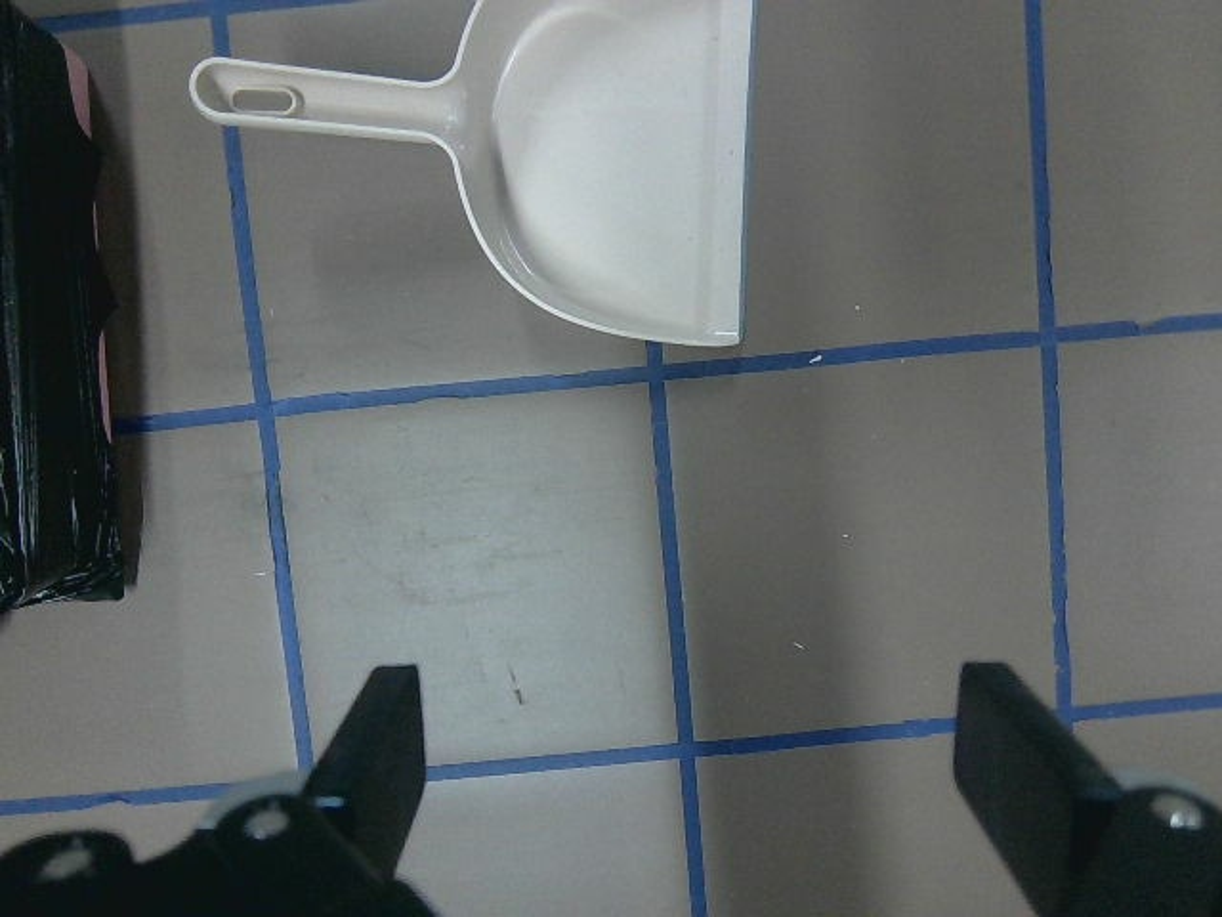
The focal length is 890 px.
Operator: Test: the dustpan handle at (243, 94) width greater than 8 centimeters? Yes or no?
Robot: no
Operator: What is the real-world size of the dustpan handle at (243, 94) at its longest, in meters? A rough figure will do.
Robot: 0.13 meters.
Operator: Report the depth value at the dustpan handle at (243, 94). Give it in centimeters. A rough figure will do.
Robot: 45 centimeters from the camera.
